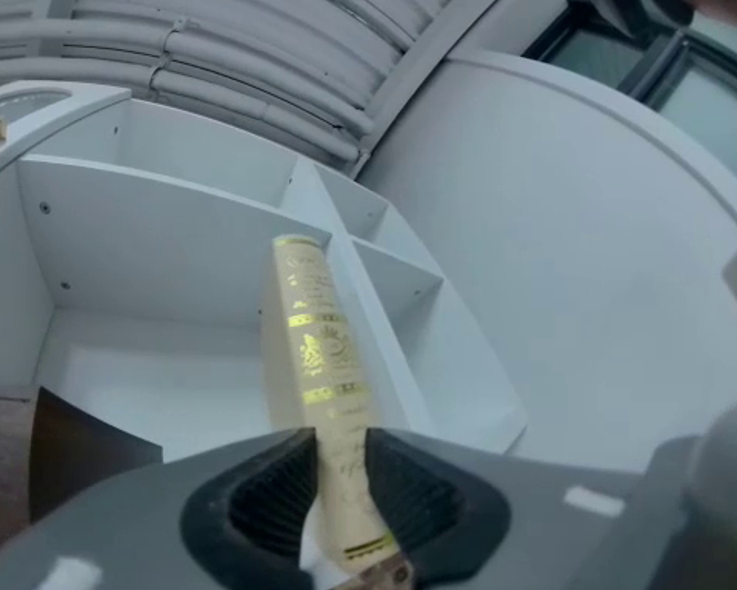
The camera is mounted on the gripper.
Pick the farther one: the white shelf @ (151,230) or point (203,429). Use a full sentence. Between the white shelf @ (151,230) and point (203,429), the greater distance from the camera belongs to point (203,429).
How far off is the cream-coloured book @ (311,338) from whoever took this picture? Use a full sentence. The z-distance from the camera to the cream-coloured book @ (311,338) is 124 millimetres.
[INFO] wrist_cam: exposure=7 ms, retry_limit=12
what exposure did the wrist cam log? It logged an exposure of 7 ms.
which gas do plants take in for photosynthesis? Carbon dioxide
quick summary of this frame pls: A gripper with dark jaws holds a cream book with gold decoration on its spine in front of a mostly empty white shelving unit.
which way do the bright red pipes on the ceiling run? The pipes up there are whitish, not red, and they run across the upper left.
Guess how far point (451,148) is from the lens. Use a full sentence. From the viewpoint of this photo, point (451,148) is 962 millimetres away.
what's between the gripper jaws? The lower part of a cream book is between the jaws.
